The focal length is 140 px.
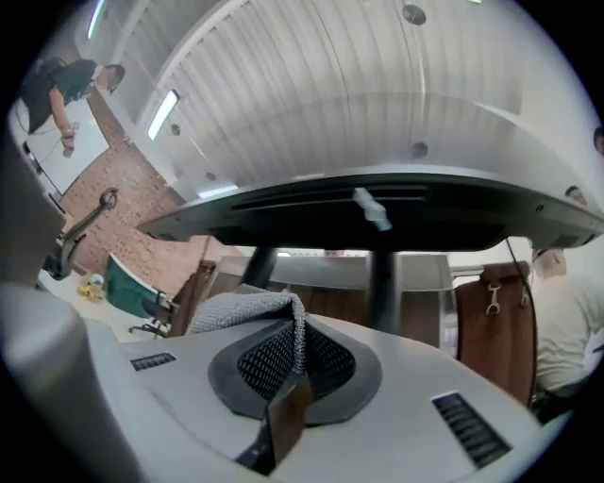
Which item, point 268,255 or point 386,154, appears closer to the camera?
point 268,255

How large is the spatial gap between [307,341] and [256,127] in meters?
2.72

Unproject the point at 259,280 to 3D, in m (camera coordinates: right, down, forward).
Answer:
(-0.074, 0.073, 0.236)

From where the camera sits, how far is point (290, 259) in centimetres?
43.0

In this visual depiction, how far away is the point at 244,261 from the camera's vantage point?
0.54m

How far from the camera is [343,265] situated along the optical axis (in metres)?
0.35

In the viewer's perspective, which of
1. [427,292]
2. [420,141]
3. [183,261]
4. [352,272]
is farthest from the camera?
[183,261]

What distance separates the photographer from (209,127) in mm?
1920

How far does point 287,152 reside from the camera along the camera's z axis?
7.318ft

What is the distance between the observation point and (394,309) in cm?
14.6

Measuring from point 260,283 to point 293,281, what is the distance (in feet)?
0.51

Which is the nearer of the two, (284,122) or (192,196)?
(284,122)

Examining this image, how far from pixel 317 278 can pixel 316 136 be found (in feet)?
7.52

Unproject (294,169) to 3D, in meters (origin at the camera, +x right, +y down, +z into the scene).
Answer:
(-0.133, -1.300, 2.499)

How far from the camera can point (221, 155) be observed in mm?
2413

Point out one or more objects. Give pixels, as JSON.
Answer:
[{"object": "cloth", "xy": [236, 309]}]

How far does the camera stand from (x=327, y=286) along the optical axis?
0.33 metres

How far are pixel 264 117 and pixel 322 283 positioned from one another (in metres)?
2.50
